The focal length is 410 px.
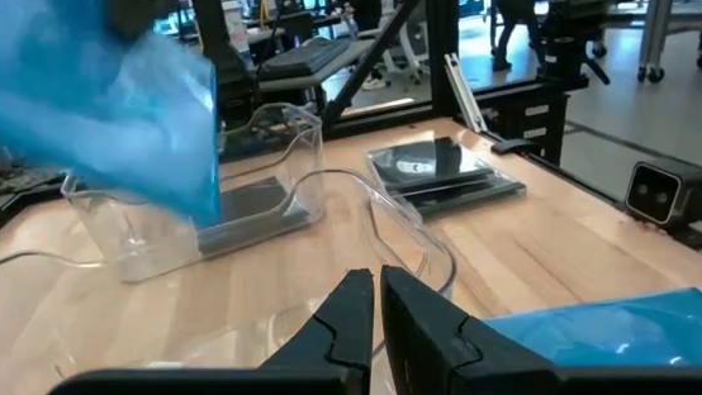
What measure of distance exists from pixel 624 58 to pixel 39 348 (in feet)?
16.593

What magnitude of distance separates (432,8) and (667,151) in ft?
7.596

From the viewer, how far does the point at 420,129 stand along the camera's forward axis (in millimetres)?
695

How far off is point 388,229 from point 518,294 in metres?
0.147

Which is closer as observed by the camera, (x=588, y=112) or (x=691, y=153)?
(x=691, y=153)

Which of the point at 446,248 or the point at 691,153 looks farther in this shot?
the point at 691,153

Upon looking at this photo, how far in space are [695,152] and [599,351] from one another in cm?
268.9

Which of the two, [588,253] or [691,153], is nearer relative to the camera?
[588,253]

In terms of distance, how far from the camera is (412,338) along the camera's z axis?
0.254ft

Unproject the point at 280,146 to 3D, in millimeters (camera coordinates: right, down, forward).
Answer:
(-122, -88, 706)

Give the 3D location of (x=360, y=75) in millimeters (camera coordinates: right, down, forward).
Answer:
(15, -206, 697)

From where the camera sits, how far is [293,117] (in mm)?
720

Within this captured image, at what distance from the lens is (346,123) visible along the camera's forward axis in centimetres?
73.4

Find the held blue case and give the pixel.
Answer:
(91,113)

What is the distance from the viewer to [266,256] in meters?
0.409

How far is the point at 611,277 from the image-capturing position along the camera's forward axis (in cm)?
31.6

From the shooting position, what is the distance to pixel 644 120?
2.783 meters

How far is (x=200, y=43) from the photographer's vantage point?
64.7 centimetres
